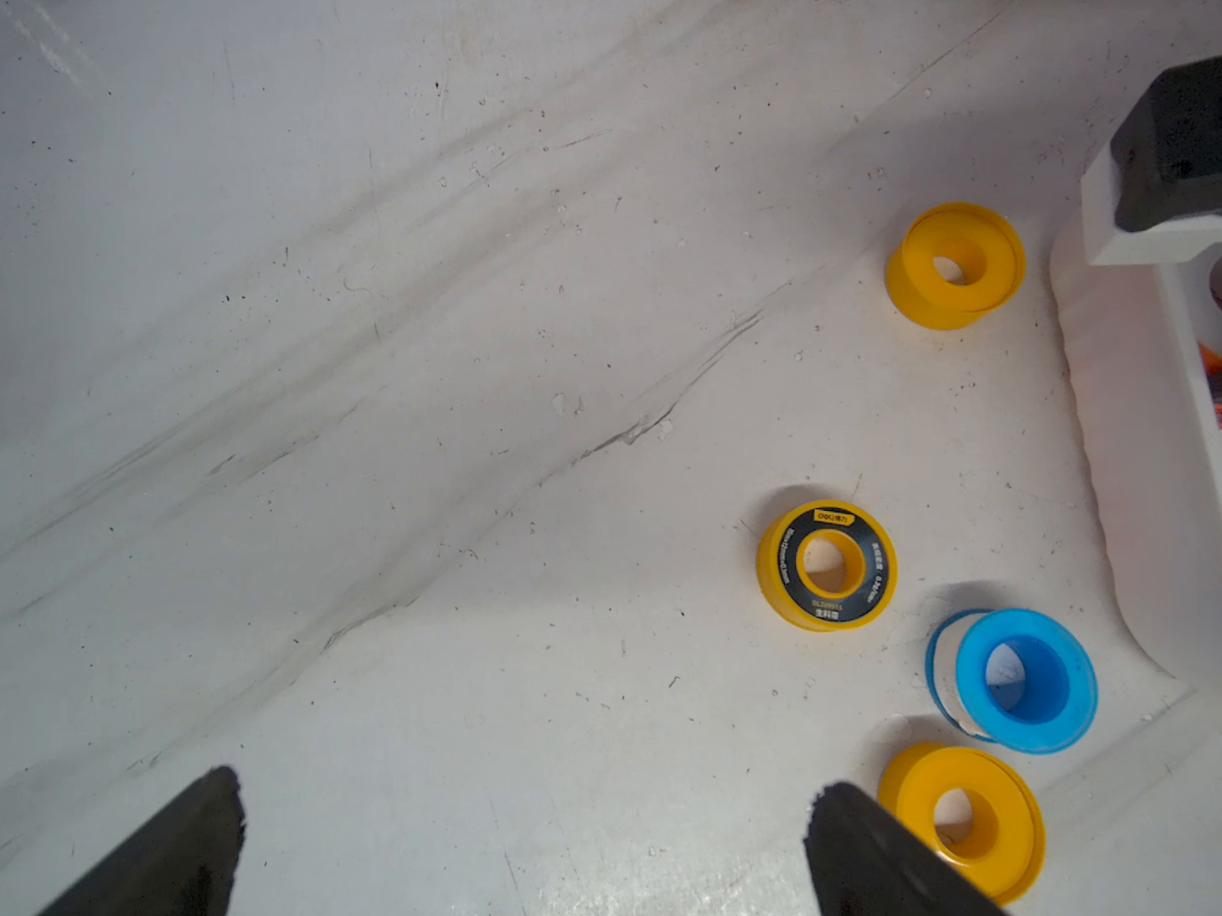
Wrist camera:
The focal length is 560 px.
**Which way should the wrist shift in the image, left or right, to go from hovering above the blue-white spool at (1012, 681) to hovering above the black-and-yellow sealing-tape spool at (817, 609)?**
left

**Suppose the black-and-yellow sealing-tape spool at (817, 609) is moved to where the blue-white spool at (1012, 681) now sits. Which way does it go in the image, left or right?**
right

